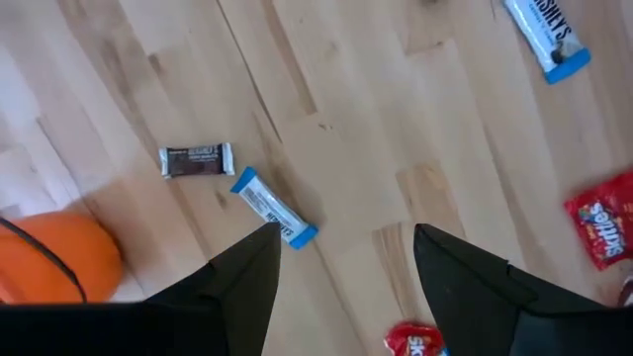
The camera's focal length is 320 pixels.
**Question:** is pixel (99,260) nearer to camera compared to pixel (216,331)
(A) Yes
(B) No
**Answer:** B

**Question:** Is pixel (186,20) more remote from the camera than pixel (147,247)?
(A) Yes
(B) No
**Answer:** B

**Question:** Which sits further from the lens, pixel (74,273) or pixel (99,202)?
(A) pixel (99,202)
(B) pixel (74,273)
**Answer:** A

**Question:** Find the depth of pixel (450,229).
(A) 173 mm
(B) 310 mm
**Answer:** B

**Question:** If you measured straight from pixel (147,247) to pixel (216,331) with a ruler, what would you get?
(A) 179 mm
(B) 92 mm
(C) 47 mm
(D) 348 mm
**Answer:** D

